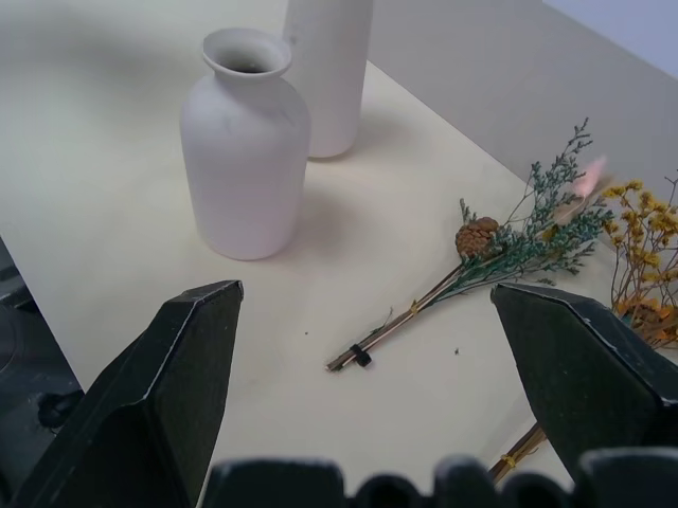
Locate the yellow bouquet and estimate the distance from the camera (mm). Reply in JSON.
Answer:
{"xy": [645, 266], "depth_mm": 335}

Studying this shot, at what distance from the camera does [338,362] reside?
10.72 inches

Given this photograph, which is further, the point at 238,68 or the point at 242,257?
the point at 242,257

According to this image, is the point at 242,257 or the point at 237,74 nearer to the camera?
the point at 237,74

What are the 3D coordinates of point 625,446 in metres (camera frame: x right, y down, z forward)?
(0.044, 0.029, 0.063)

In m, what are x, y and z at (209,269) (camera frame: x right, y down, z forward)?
(-0.088, 0.011, 0.295)

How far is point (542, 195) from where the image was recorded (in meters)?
0.395

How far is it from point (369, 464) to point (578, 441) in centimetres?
19.0

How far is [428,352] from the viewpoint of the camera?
11.44 inches

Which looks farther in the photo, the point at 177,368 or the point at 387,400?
the point at 387,400

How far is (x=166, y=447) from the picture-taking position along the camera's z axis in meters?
0.061

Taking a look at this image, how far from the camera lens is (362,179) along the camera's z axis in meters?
0.391

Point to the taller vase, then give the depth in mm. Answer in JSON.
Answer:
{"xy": [327, 73], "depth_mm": 327}

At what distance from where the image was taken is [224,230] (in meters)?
0.287

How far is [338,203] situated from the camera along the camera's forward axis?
36.3 centimetres

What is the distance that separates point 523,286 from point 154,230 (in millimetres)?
271

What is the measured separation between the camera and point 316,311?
294 mm

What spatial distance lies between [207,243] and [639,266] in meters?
0.337

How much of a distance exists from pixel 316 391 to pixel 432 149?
291mm
